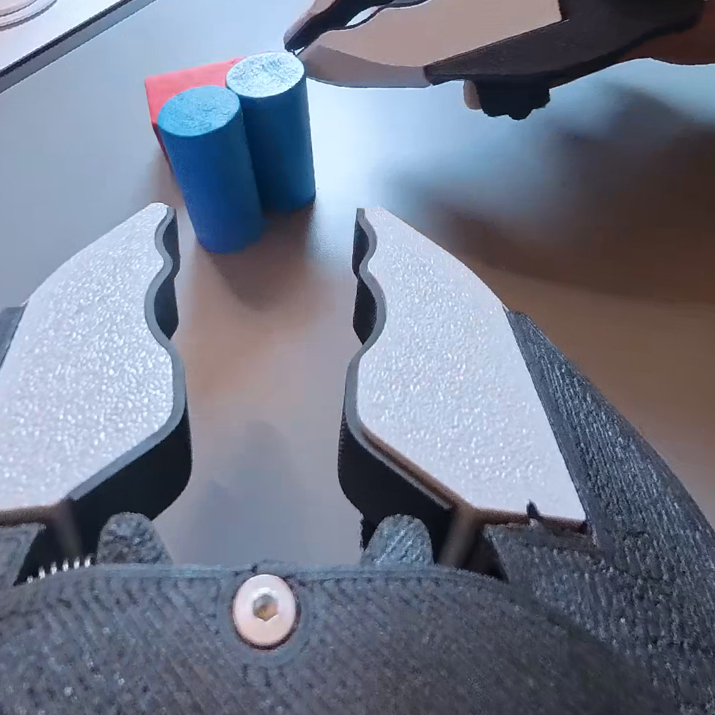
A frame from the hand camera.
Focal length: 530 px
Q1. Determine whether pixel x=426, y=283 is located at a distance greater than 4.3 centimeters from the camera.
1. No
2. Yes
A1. 2.

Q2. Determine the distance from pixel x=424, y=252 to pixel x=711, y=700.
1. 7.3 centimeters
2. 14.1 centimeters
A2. 1.

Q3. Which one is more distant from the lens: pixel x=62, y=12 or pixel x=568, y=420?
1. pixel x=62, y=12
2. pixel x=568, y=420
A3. 1.

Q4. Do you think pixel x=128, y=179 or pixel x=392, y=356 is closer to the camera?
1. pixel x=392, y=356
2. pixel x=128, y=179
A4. 1.

